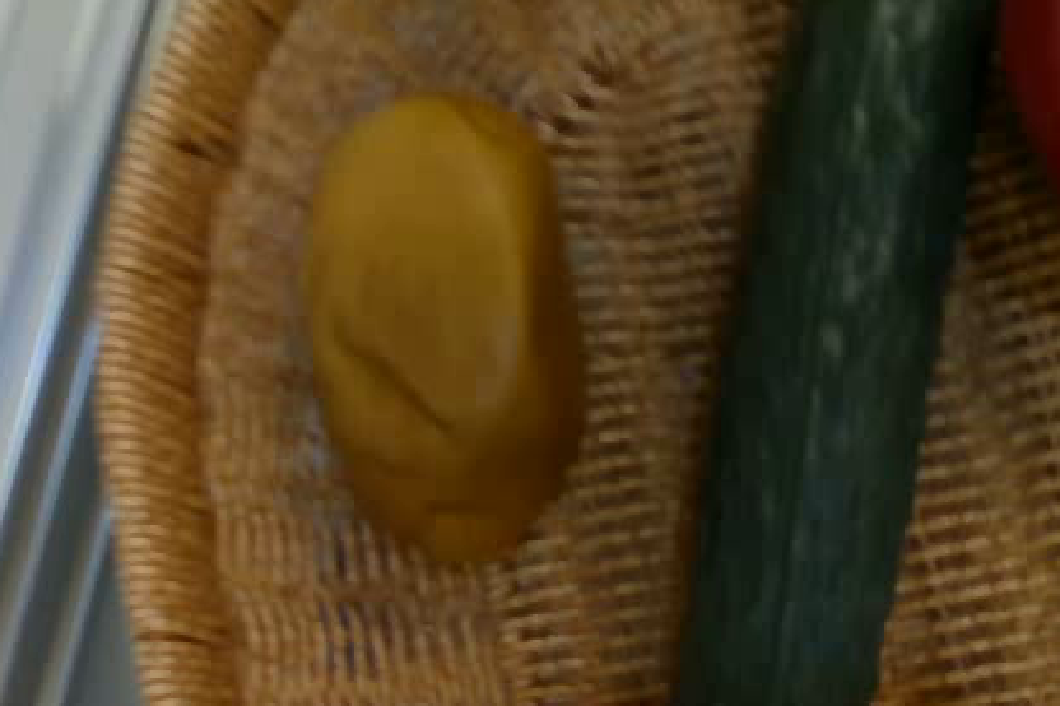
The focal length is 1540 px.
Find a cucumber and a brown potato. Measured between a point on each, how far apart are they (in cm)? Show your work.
Cucumber: pixel (824, 472), depth ≈ 26.9 cm
Brown potato: pixel (444, 319), depth ≈ 28.5 cm
Offset in the image plane ≈ 7.3 cm
Depth offset = 28.5 − 26.9 = 1.6 cm
Straight-line distance = √(offset in the image plane² + depth offset²) = √(7.3² + 1.6²) = 7.5 cm
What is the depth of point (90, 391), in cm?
41.6
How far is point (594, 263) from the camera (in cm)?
32.8
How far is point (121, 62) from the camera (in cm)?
42.2
